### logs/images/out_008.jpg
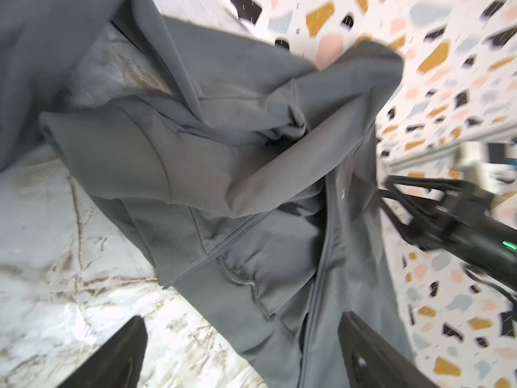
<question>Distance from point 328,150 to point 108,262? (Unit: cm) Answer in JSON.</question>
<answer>{"value_cm": 27}</answer>
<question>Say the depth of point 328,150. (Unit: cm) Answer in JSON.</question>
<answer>{"value_cm": 30}</answer>
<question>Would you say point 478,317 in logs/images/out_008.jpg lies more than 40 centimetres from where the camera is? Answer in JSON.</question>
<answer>{"value": true}</answer>
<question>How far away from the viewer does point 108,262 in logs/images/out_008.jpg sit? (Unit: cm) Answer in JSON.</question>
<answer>{"value_cm": 17}</answer>
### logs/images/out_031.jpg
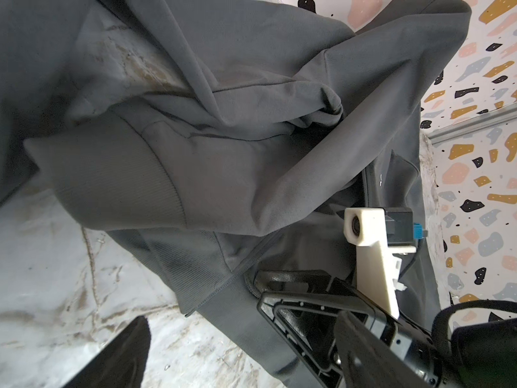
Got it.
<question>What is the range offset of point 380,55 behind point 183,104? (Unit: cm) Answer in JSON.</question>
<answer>{"value_cm": 9}</answer>
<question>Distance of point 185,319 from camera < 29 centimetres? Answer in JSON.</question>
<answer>{"value": true}</answer>
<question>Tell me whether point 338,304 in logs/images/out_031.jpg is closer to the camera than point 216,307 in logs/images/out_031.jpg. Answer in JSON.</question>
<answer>{"value": true}</answer>
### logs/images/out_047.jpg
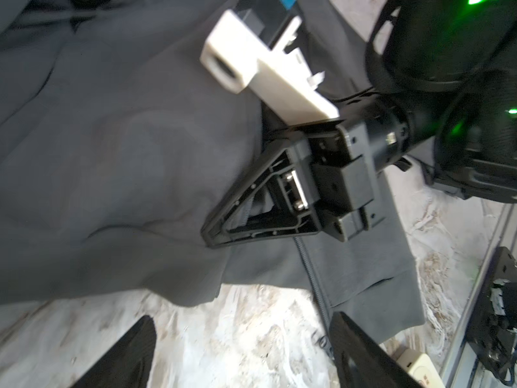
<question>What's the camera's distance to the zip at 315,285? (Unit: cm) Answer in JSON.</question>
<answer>{"value_cm": 23}</answer>
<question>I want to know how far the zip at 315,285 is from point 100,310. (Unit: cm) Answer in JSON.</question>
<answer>{"value_cm": 19}</answer>
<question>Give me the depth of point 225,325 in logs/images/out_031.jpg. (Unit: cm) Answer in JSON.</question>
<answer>{"value_cm": 19}</answer>
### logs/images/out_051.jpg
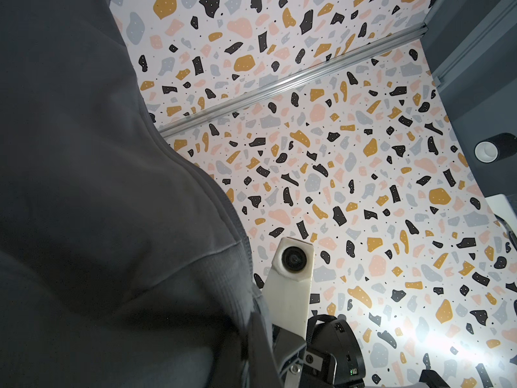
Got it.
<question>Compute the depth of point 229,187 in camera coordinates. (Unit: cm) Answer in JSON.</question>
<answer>{"value_cm": 72}</answer>
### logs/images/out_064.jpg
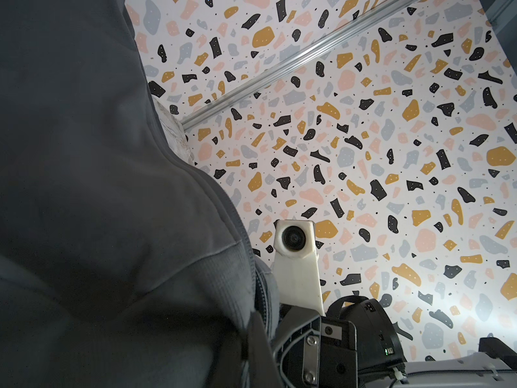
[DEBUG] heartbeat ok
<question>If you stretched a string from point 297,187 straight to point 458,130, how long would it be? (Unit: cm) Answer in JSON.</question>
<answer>{"value_cm": 47}</answer>
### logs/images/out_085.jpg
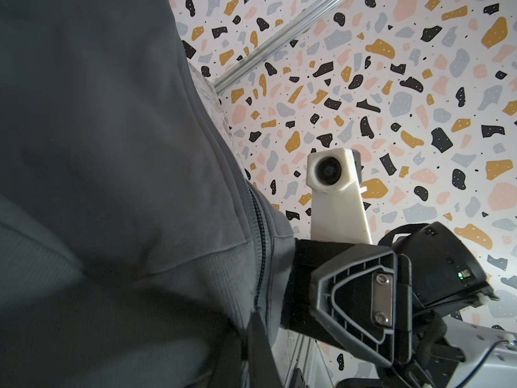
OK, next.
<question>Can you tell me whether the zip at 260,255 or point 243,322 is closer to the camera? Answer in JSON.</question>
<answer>{"value": "point 243,322"}</answer>
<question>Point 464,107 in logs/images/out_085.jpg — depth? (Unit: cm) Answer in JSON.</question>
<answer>{"value_cm": 59}</answer>
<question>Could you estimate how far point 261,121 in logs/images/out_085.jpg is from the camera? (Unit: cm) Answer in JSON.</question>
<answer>{"value_cm": 72}</answer>
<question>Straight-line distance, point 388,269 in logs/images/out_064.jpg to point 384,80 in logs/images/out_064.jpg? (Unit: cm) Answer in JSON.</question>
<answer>{"value_cm": 53}</answer>
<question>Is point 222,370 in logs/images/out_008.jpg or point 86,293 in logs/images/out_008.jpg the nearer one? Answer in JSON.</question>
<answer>{"value": "point 86,293 in logs/images/out_008.jpg"}</answer>
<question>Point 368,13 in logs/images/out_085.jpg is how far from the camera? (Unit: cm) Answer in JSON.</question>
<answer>{"value_cm": 64}</answer>
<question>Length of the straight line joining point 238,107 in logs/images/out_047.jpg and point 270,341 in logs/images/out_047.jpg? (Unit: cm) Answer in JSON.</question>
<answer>{"value_cm": 19}</answer>
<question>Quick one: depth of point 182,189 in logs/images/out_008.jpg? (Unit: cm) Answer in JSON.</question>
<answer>{"value_cm": 17}</answer>
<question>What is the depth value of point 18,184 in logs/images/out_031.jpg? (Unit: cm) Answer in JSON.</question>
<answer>{"value_cm": 13}</answer>
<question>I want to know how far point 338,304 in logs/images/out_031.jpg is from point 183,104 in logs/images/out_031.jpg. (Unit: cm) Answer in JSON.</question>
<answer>{"value_cm": 19}</answer>
